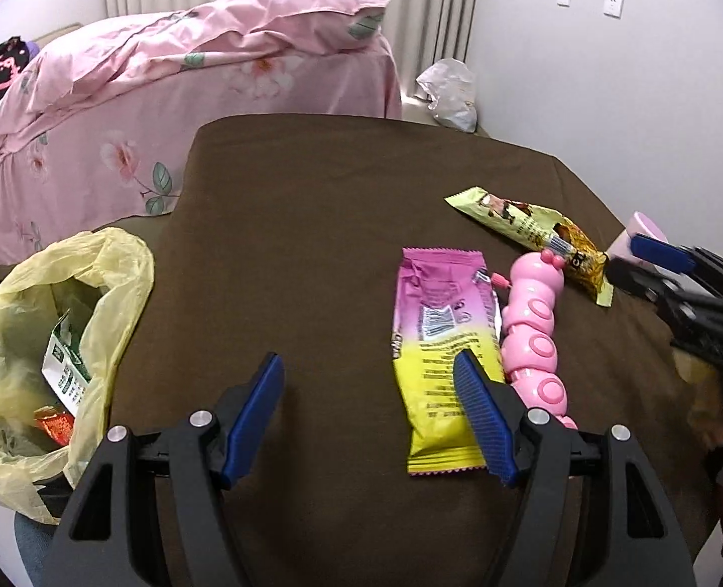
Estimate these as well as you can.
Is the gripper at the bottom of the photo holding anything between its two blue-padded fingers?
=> No, it's open and empty.
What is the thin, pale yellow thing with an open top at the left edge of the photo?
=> A plastic bag lining a bin.
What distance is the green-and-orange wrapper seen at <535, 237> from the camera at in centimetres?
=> The camera is 20.8 cm from the green-and-orange wrapper seen at <535, 237>.
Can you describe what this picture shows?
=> An open gripper reaches over a brown-covered table with snack wrappers and a pink segmented toy on it, beside a lined trash bin, with a pink floral bed in the background.
